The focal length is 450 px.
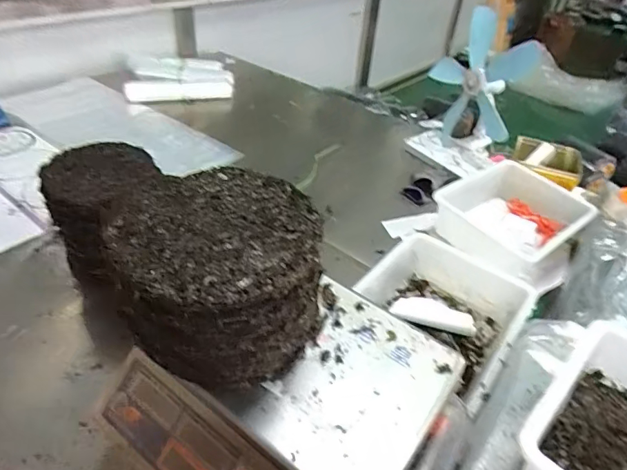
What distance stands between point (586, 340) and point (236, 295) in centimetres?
48.1

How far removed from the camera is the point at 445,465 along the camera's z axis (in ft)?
1.82

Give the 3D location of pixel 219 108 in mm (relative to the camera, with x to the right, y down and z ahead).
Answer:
(-356, -479, 1703)

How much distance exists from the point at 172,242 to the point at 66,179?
1.777ft

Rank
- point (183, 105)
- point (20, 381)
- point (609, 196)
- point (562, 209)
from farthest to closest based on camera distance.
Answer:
1. point (183, 105)
2. point (562, 209)
3. point (609, 196)
4. point (20, 381)

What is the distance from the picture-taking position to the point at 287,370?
0.51 metres

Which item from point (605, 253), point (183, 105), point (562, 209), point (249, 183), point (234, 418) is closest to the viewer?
point (234, 418)

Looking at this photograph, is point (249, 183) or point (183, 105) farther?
point (183, 105)

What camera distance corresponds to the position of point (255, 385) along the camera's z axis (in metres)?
0.49

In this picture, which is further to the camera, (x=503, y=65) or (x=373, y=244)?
(x=503, y=65)

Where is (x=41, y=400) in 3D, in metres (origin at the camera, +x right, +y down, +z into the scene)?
(-0.447, 0.272, 0.752)

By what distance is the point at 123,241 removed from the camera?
0.45 m

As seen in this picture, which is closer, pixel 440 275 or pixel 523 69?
pixel 440 275

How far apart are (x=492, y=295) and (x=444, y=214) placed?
0.28 meters

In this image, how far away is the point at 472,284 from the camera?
3.125 feet

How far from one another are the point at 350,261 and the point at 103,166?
586mm

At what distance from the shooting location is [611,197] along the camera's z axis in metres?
1.12

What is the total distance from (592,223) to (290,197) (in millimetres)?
962

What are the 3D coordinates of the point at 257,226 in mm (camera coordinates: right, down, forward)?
(-59, -9, 478)

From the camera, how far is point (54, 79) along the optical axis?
1738 mm

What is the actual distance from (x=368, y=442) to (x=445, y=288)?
582 millimetres

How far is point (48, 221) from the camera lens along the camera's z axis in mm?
1056

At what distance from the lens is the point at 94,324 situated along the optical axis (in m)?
0.86
